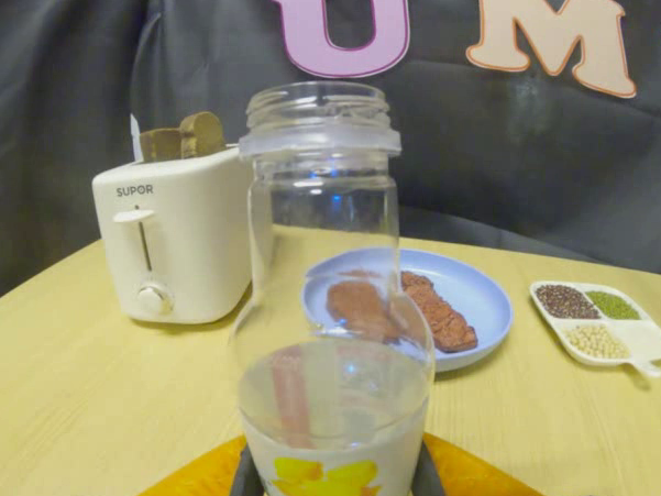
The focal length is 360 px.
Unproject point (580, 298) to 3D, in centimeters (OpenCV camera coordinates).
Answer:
(28.6, 5.6, 33.8)

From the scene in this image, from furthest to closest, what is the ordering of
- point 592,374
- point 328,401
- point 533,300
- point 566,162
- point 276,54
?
point 276,54 > point 566,162 > point 533,300 > point 592,374 > point 328,401

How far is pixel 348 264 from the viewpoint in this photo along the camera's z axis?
0.09m

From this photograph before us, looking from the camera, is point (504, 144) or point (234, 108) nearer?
point (504, 144)

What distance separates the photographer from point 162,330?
0.32m

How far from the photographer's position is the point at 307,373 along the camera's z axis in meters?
0.08

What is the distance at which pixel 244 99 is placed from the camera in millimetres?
738

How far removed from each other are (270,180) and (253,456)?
0.322ft

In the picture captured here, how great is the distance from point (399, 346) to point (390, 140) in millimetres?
63

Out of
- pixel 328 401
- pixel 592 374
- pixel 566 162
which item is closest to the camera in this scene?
pixel 328 401

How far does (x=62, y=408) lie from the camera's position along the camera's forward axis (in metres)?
0.21

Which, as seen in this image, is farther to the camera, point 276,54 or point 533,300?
point 276,54

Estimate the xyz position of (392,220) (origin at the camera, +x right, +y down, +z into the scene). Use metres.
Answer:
(0.016, -0.009, 0.094)

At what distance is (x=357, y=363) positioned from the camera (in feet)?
0.28

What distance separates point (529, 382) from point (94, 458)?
0.35 meters

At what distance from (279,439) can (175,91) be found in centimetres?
94.0

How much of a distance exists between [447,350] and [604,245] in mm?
587

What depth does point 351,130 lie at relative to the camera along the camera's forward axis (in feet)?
0.28

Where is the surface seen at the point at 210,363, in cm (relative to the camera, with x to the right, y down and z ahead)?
(-10.4, 11.0, 28.1)

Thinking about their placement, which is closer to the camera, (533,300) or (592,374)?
(592,374)

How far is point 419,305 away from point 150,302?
0.26 m

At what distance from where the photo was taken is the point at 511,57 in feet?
1.68

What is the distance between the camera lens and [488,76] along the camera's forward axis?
549mm
